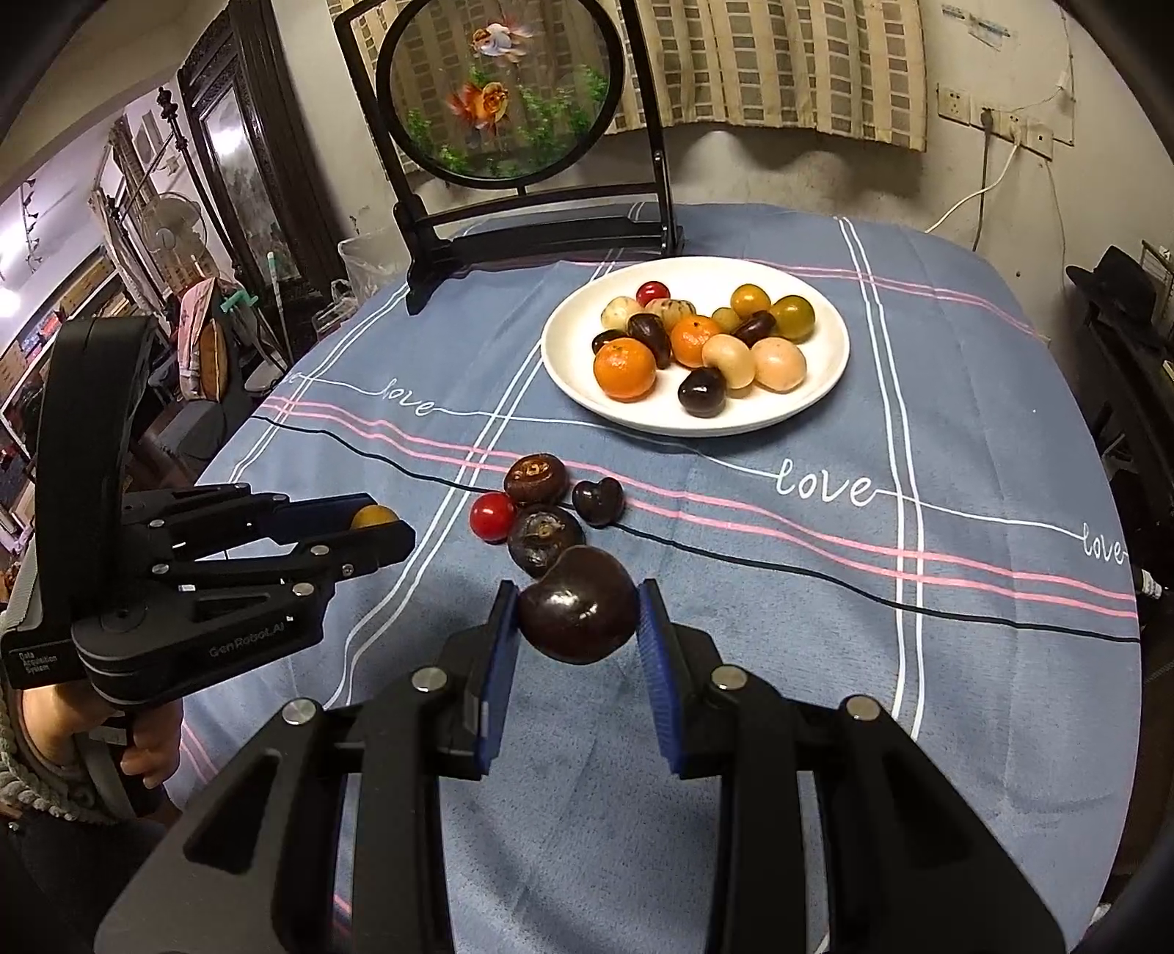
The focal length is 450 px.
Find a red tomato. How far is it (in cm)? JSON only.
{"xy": [491, 518], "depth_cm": 27.9}
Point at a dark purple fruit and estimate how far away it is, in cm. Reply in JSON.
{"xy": [580, 610], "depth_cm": 10.9}
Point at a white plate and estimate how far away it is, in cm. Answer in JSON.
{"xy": [698, 279], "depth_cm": 41.4}
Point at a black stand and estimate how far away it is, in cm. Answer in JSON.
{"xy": [438, 260], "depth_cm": 56.7}
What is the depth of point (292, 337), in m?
1.498
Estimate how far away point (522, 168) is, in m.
0.436
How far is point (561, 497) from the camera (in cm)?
29.9
